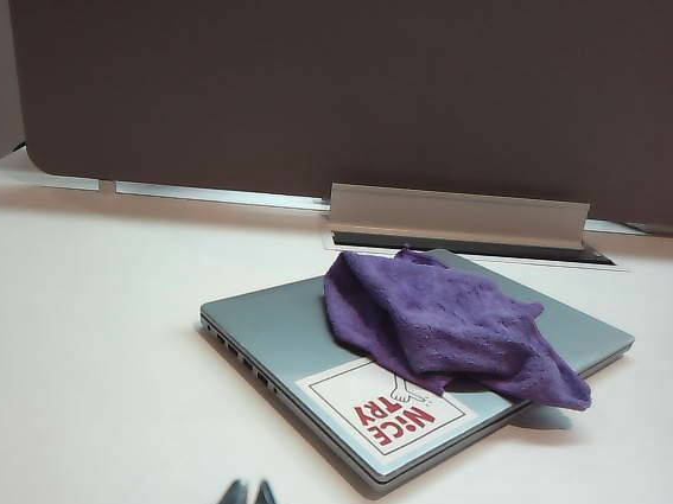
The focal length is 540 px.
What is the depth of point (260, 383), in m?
0.40
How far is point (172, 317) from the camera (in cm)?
48.0
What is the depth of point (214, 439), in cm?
34.6
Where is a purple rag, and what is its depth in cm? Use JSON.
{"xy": [437, 323], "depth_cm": 40.2}
